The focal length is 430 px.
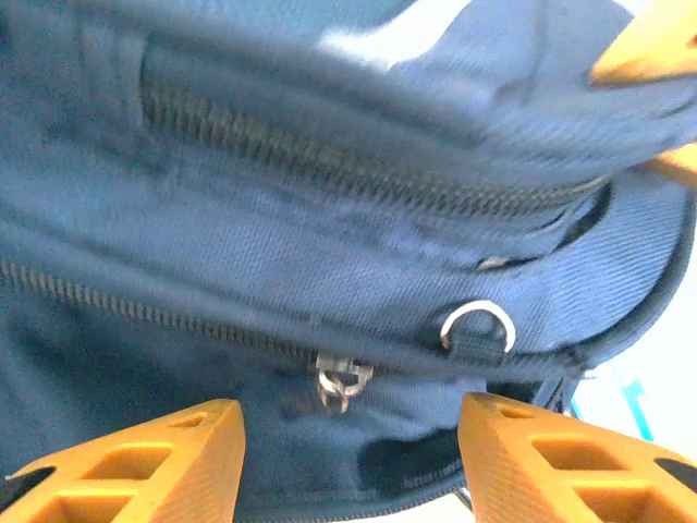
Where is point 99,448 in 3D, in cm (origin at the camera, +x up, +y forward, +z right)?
(-3.1, 7.0, -4.1)

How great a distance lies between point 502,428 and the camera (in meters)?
0.073

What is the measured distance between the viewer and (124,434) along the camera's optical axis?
0.244 feet

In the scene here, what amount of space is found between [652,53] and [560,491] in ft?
0.201

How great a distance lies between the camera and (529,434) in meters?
0.071

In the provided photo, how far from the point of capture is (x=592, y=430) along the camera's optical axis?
0.234ft

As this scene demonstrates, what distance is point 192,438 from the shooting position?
0.238 feet

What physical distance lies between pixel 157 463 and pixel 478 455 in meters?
0.058

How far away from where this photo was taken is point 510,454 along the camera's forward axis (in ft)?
0.215

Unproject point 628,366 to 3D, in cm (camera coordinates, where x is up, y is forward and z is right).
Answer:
(-7.6, 30.6, 20.6)

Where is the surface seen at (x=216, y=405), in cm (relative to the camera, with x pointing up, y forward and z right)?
(-2.9, 8.6, -2.6)

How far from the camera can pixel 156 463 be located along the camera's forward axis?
73 mm

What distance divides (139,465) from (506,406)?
0.221 ft

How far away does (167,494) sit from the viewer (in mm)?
58

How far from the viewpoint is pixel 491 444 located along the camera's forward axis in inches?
2.90

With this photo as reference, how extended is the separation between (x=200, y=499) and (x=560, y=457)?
0.061 m
